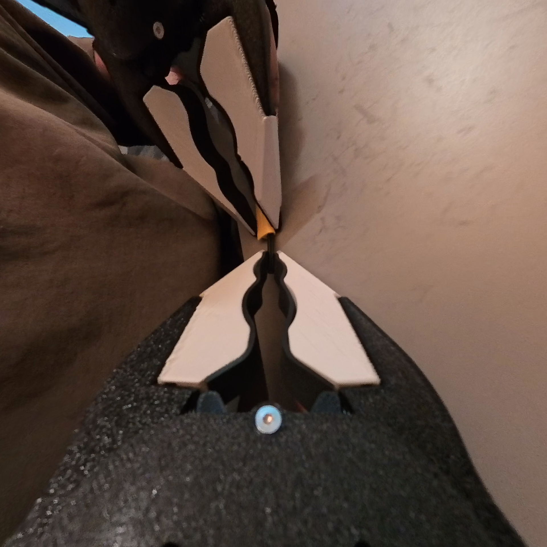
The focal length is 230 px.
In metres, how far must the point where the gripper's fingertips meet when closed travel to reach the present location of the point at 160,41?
0.121

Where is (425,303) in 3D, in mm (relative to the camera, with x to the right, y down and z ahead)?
(66, 13, 100)

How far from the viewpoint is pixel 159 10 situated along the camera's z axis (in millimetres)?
105

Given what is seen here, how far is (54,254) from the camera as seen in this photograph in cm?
14.0

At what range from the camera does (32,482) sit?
11.2cm

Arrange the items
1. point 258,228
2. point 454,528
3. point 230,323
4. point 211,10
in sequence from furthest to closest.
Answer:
point 258,228
point 211,10
point 230,323
point 454,528

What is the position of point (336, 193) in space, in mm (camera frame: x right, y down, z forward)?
(38, -48, 136)

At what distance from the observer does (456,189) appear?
0.100 metres

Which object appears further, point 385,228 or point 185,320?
point 385,228

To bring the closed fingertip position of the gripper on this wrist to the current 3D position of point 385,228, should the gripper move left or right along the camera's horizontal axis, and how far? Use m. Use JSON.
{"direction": "right", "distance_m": 0.057}

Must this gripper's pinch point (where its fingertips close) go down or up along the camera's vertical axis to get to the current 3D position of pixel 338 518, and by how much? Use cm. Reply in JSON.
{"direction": "down", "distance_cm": 5.6}

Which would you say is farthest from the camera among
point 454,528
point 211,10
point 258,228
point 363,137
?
point 258,228

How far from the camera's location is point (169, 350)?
0.237ft

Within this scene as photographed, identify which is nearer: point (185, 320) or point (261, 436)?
point (261, 436)

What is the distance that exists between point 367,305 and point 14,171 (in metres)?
0.218

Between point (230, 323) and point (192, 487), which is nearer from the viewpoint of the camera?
point (192, 487)

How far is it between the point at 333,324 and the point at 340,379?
2.2 cm

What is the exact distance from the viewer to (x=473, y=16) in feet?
0.346

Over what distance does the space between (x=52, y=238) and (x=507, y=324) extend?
0.232 meters

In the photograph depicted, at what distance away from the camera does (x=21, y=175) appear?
0.139 metres

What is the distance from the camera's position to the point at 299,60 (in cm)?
17.4

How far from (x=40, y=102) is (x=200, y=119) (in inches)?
6.00

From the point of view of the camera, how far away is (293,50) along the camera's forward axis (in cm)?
18.0

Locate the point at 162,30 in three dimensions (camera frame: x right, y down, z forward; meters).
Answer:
(-0.053, -0.116, 0.109)

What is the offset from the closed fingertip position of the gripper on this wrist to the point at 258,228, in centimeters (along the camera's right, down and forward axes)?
(-1.1, -1.7, 0.9)

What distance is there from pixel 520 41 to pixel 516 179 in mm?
59

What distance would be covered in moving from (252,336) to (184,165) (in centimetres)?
12.4
